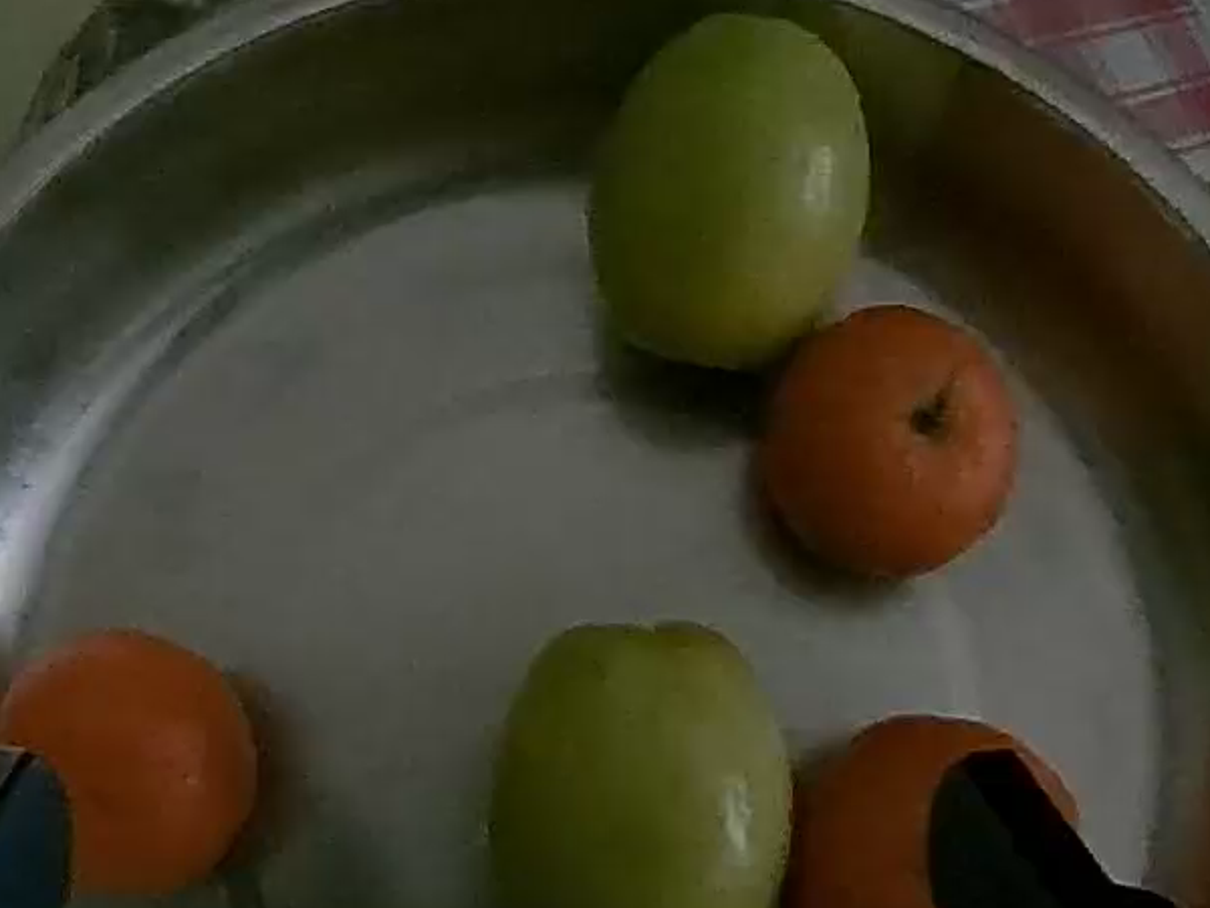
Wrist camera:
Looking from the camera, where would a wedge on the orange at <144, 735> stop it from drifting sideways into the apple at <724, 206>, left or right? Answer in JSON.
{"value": "right"}
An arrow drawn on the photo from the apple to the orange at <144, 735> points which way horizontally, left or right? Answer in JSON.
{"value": "left"}
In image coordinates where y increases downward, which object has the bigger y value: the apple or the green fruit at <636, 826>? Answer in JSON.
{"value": "the green fruit"}
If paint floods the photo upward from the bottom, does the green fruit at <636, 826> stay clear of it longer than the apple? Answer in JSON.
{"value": "no"}
